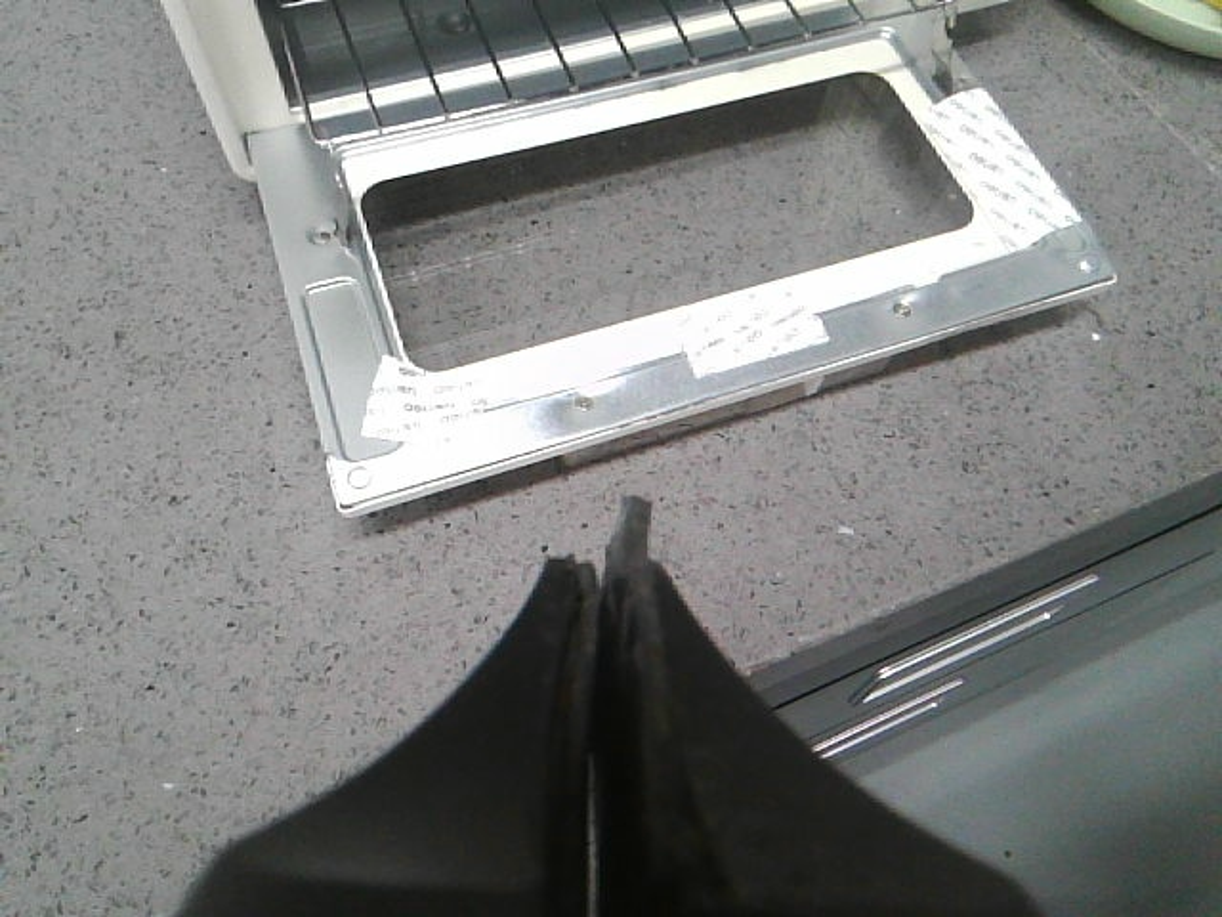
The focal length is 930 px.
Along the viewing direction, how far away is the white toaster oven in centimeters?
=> 38.6
